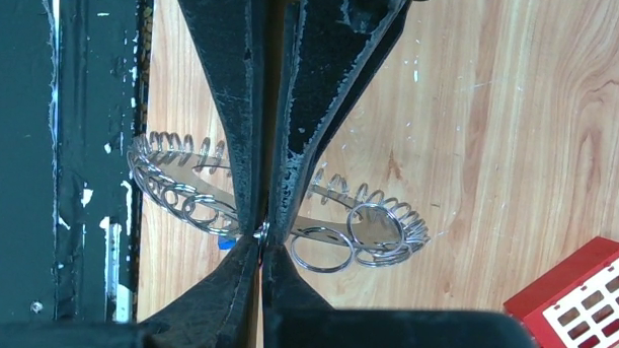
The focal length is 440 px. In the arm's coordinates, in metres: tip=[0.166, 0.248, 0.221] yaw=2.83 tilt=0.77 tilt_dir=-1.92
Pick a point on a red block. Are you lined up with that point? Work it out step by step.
Red block: at (592, 301)
Spot straight below the gripper: (266, 189)
Error right in the picture ≈ 0.250 m
Error up in the picture ≈ -0.084 m
Picture right, in the arm's axes = (cos(yaw), sin(yaw)) = (cos(2.83), sin(2.83)) = (-0.952, 0.307)
Picture up, in the arm's axes = (-sin(yaw), cos(yaw)) = (-0.307, -0.952)
Move = error right * picture right + error up * picture up = 0.250 * (-0.952, 0.307) + (-0.084) * (-0.307, -0.952) = (-0.212, 0.157) m
Target = tip + move = (0.166, 0.248) + (-0.212, 0.157) = (-0.046, 0.405) m
Distance to move = sqrt((-0.212)^2 + 0.157^2) = 0.264 m
Lined up (within 0.02 m)? 0.264 >= 0.02, so no
